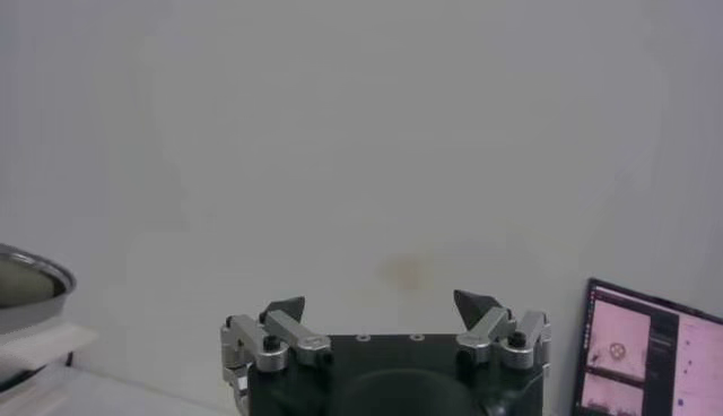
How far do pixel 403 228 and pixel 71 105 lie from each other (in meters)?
0.65

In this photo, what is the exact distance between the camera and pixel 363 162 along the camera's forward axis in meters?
0.68

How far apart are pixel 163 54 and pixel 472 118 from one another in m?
0.59

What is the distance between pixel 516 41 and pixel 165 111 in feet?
2.19

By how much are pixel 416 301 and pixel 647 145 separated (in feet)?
1.74

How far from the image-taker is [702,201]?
0.70 m

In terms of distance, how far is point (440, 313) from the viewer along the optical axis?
674 mm

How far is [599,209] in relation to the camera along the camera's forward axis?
0.69 meters

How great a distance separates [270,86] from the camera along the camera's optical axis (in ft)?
2.22

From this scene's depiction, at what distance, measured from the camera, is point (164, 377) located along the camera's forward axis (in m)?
0.65

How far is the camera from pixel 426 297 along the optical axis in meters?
0.67

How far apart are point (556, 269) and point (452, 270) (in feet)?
0.64

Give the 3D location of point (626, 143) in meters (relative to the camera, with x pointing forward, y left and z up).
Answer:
(0.698, -0.496, 0.136)

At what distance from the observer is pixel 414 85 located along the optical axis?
67.9 cm

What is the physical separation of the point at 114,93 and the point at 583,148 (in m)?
0.88

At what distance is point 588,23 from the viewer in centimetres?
69.1

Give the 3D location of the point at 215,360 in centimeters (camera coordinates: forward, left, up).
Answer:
(65.2, 26.3, -25.5)

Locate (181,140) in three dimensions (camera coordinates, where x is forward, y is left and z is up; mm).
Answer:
(684, 338, 137)
